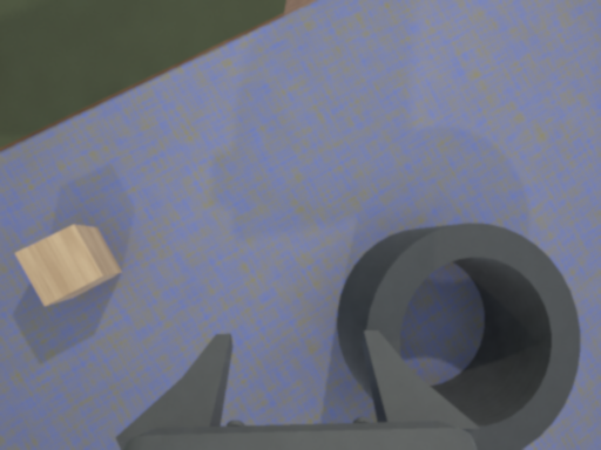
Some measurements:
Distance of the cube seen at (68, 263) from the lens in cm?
Somewhere near 16.0 centimetres.

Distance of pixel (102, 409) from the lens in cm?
Somewhere near 18.2 centimetres.

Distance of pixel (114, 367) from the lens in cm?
Somewhere near 18.4 centimetres.

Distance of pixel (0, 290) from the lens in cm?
Somewhere near 17.8 centimetres.

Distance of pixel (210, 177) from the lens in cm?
Somewhere near 19.8 centimetres.

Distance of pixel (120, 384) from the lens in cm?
Somewhere near 18.4 centimetres.

